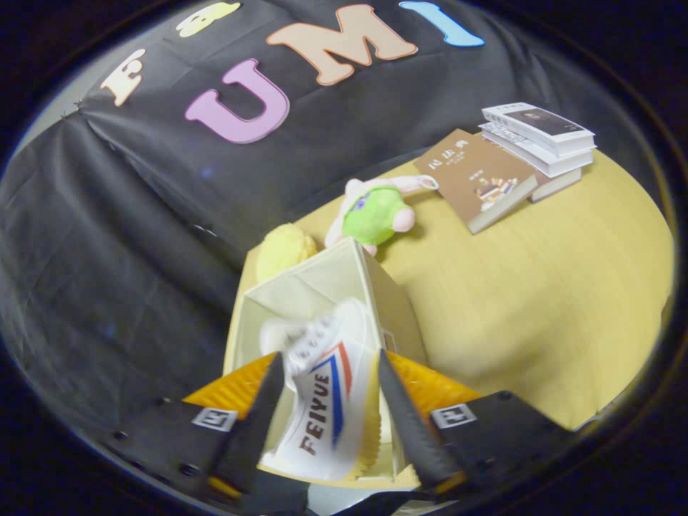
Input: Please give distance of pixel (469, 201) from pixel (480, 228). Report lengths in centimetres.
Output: Approximately 5.9 cm.
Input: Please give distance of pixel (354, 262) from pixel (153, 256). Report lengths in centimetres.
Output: Approximately 73.0 cm.
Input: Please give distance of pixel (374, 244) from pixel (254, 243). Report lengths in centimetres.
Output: Approximately 65.4 cm.
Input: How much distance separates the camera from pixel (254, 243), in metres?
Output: I'd say 0.920 m.
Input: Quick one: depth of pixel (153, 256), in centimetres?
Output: The depth is 60.1 cm.
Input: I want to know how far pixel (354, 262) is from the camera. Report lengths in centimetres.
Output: Roughly 27.8 cm from the viewpoint.
